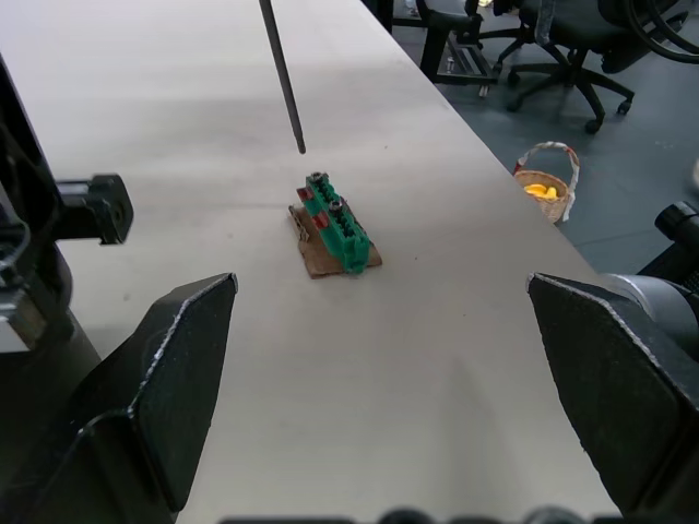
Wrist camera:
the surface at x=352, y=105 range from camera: 25.6 cm
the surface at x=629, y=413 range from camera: 6.6 cm
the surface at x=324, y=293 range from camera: 14.7 cm
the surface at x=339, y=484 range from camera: 10.2 cm
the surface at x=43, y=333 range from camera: 7.1 cm
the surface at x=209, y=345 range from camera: 8.4 cm
